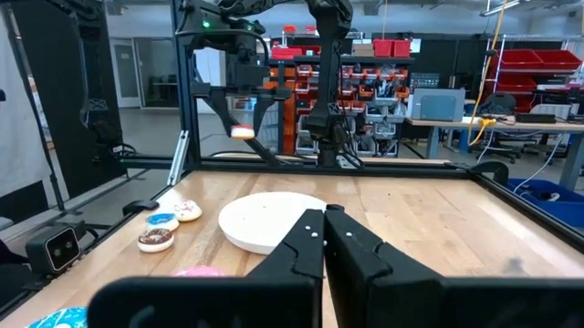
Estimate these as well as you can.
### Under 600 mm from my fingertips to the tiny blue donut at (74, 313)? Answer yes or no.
yes

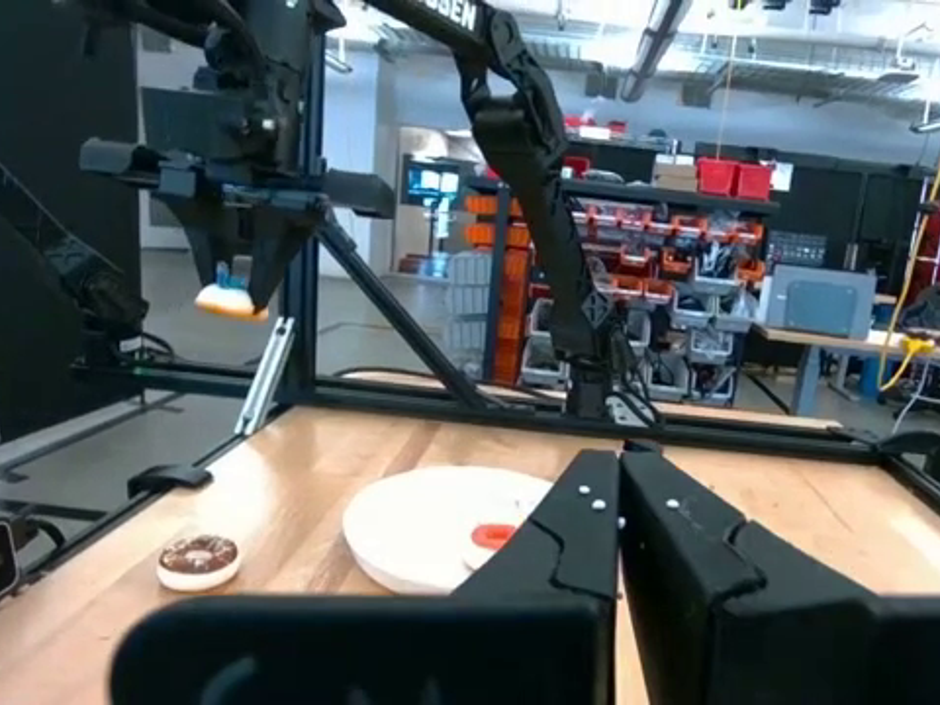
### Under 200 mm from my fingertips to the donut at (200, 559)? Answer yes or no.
no

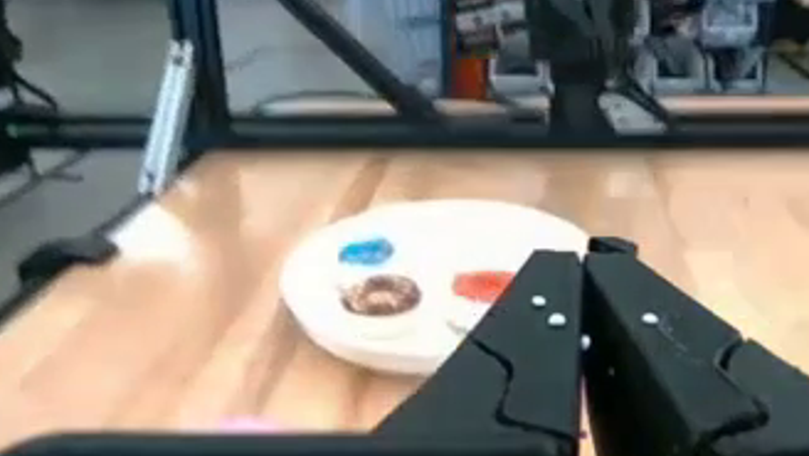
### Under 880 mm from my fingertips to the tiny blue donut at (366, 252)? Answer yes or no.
yes

